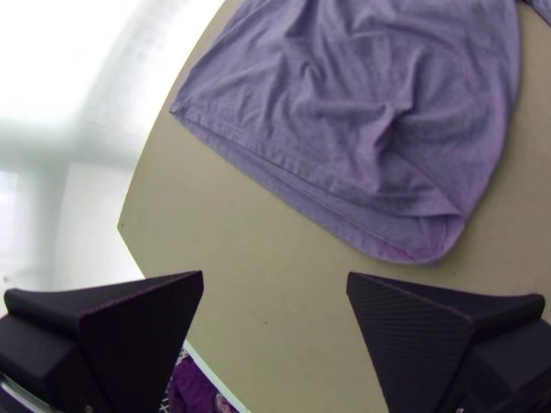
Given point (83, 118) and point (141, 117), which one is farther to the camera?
point (141, 117)

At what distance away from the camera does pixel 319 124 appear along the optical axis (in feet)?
0.87

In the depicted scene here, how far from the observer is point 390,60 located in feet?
0.74

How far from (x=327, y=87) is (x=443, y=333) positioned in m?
0.27

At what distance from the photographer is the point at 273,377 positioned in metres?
0.26

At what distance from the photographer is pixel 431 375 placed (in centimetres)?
4.9

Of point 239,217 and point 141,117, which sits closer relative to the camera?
point 239,217

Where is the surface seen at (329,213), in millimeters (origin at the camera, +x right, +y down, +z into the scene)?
(52, 6, 251)

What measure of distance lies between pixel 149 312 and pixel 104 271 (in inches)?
26.95

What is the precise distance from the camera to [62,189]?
0.42 meters

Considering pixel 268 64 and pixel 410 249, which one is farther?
pixel 268 64

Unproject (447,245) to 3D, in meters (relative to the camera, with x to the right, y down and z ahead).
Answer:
(0.144, 0.032, 0.186)

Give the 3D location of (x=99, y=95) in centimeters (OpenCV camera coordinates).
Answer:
(-35.0, -22.2, 40.6)

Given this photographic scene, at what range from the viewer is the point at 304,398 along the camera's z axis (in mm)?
235

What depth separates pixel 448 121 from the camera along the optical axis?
19.1 centimetres

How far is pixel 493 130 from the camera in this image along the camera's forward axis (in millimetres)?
167

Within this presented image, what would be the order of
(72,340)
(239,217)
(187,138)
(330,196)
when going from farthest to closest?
(187,138) → (239,217) → (330,196) → (72,340)

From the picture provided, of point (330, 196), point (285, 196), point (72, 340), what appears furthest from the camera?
point (285, 196)

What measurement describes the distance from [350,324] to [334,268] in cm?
5.8

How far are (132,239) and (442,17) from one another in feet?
2.01

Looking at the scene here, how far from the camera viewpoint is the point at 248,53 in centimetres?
34.8

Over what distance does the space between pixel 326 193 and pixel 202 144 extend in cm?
21.2

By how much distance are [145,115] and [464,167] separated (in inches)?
22.92
